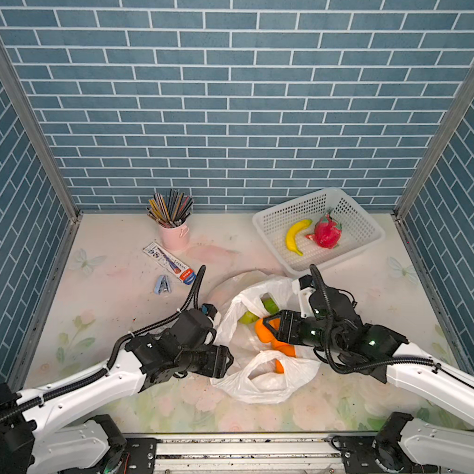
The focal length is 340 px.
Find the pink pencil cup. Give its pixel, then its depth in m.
(175, 239), 1.091 m
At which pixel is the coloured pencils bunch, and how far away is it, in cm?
(172, 208), 107.4 cm
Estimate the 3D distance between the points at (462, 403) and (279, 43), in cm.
81.6
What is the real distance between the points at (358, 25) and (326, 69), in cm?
11.5
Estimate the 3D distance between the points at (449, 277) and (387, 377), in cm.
62.8
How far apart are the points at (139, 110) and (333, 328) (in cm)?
77.1
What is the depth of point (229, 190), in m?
1.198
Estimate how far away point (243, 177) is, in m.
1.166
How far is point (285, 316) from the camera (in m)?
0.709
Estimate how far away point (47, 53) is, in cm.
85.6
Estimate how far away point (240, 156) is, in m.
1.086
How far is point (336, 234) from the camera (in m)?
1.075
